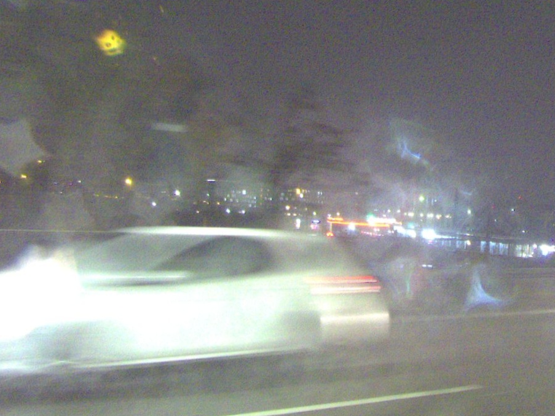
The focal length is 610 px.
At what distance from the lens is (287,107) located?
1738 centimetres

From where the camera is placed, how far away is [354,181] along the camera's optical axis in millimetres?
18567

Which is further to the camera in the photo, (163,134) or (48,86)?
(48,86)

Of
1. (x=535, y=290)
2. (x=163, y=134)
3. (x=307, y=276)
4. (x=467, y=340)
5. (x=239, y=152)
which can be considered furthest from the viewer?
(x=239, y=152)

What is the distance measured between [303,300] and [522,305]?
6.38m

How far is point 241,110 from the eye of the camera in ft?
53.4

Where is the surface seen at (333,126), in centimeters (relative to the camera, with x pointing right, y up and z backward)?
(174, 241, -1870)

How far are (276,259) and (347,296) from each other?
87cm

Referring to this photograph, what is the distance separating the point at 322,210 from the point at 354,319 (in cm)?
986

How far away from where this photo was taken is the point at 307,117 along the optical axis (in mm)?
18402

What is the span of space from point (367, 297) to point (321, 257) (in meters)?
0.66

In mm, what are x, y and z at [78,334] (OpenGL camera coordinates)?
(-1744, -1085, -5576)

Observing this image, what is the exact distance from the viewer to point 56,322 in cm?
571

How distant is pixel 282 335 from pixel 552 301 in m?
7.41

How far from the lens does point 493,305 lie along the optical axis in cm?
1065

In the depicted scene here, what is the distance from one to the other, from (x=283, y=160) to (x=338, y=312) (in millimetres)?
11563

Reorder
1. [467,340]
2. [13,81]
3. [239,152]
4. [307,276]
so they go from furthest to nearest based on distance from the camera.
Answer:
[239,152] → [13,81] → [467,340] → [307,276]

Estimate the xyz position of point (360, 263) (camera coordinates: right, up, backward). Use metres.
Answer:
(0.92, -0.59, -6.66)

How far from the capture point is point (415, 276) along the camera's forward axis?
1053 cm

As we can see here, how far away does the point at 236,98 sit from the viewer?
16.0 m

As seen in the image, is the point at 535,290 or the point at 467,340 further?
the point at 535,290

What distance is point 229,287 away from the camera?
19.8 ft

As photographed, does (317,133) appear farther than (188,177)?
Yes
